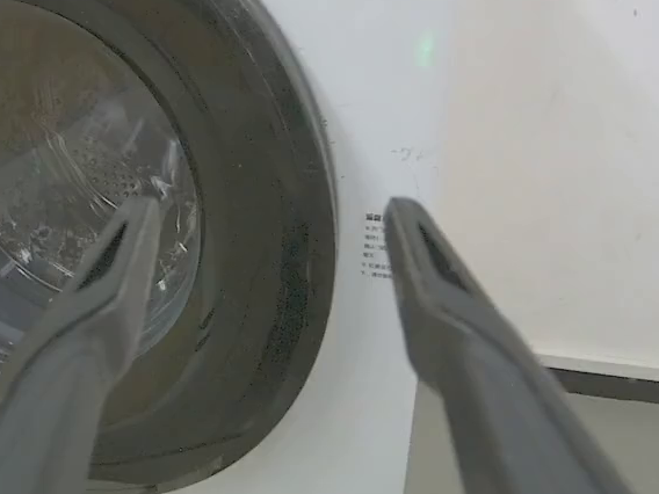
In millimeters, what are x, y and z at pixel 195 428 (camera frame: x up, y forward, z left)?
(-130, 415, 97)

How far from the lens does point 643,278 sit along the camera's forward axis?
0.92 metres

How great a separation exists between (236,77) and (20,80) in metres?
0.21

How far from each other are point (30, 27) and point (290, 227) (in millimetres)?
238

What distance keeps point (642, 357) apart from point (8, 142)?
0.96m

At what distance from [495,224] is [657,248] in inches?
9.13

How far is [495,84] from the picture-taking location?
0.82m

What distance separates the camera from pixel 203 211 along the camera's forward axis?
357 mm

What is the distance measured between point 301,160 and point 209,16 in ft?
0.31

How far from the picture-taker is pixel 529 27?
78.4 cm

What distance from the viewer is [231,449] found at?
0.41m

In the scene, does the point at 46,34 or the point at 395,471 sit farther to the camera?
the point at 395,471

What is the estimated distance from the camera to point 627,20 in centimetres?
77.0

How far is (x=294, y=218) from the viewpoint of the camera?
0.33 m

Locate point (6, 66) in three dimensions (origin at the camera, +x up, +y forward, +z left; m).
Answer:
(0.135, 0.392, 0.244)

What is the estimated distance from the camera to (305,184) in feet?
1.05

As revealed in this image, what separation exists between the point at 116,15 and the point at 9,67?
5.36 inches

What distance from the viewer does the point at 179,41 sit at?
1.011 ft

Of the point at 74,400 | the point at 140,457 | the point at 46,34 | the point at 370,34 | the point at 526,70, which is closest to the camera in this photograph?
the point at 74,400

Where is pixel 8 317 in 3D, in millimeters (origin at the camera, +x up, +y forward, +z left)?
(-65, 490, 288)

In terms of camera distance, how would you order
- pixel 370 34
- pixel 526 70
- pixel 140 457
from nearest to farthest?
pixel 370 34 → pixel 140 457 → pixel 526 70

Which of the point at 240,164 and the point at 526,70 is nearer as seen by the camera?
the point at 240,164
